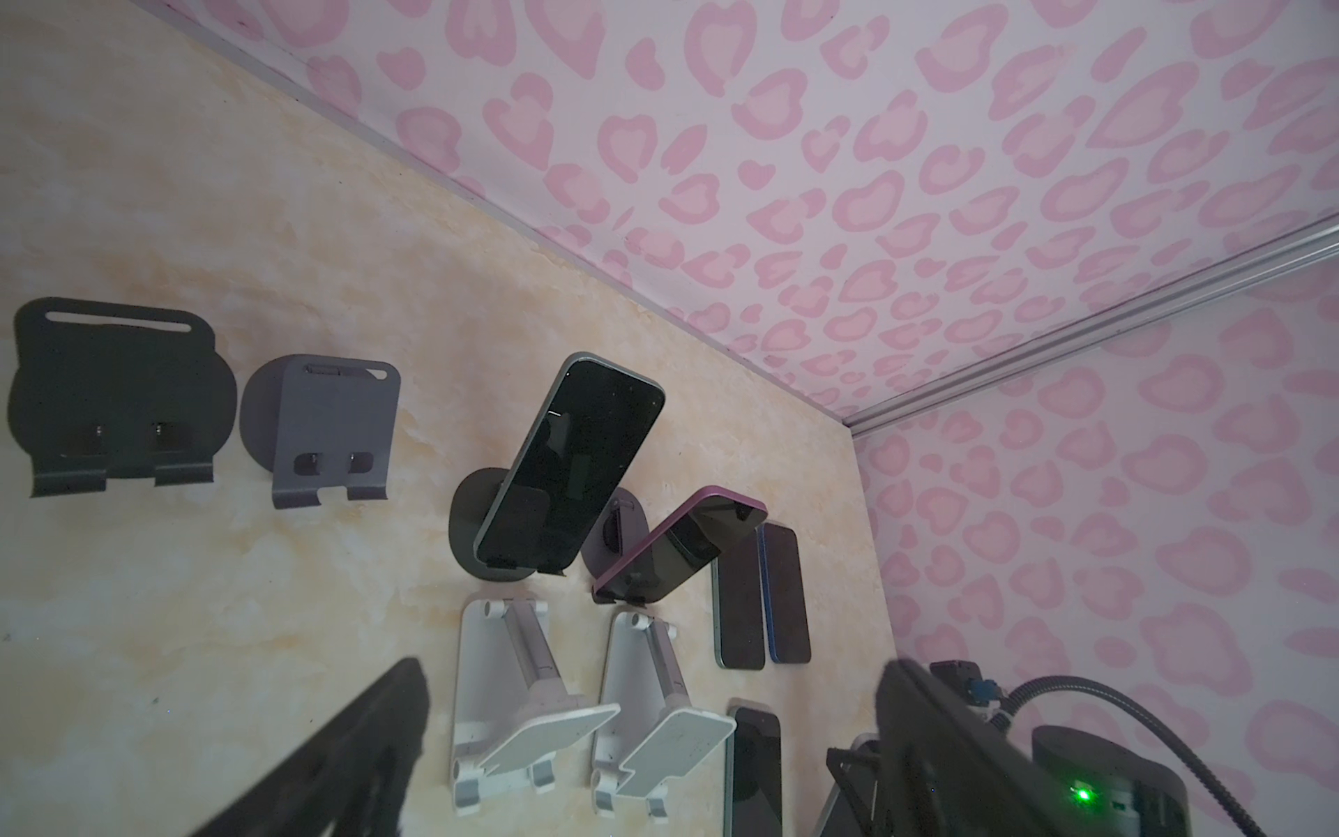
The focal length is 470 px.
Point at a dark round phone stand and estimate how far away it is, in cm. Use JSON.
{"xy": [621, 530], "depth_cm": 42.2}
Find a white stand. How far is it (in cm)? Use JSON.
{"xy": [499, 637], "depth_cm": 33.3}
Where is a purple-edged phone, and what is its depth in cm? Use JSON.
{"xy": [718, 515], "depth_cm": 33.9}
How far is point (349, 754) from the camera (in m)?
0.070
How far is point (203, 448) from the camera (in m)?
0.242
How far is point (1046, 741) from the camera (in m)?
0.308
